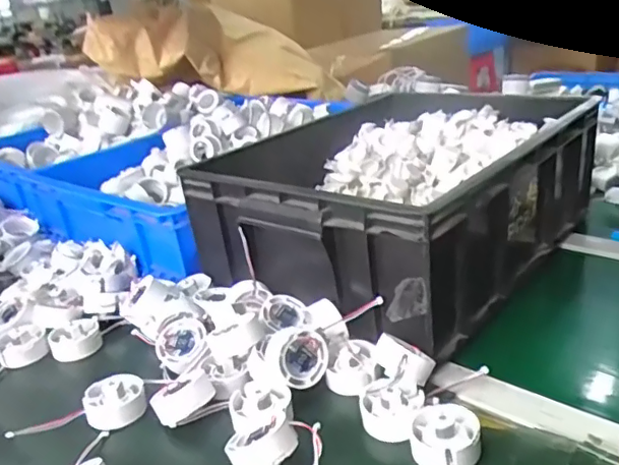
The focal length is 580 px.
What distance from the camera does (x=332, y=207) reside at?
562 mm

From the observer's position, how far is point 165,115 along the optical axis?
114.9cm

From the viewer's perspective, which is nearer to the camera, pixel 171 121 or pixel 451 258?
pixel 451 258

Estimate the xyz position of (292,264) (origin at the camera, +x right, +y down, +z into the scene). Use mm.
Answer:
(-20, 37, 680)

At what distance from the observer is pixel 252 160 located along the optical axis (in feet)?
2.438

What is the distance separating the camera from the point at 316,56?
1966 millimetres

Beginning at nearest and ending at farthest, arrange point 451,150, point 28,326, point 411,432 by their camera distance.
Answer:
point 411,432
point 28,326
point 451,150

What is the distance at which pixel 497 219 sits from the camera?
1.974ft

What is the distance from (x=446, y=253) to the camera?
1.756 ft

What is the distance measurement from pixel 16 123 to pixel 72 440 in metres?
1.169

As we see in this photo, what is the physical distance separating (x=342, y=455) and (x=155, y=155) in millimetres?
741

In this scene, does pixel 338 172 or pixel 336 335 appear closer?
pixel 336 335

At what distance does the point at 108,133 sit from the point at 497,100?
2.512ft

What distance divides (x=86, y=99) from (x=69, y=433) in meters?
0.946

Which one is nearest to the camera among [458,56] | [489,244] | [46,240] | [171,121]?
[489,244]

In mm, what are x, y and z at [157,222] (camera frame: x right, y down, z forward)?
(-190, -13, 733)

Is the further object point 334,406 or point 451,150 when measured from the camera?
point 451,150

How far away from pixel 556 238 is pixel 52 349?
0.648 m

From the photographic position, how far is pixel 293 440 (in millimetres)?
458

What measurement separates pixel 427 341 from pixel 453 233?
103 millimetres

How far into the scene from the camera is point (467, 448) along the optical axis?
442 millimetres

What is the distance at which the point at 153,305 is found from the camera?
0.646 m

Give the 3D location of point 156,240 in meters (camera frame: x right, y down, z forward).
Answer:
(-0.202, 0.011, 0.775)
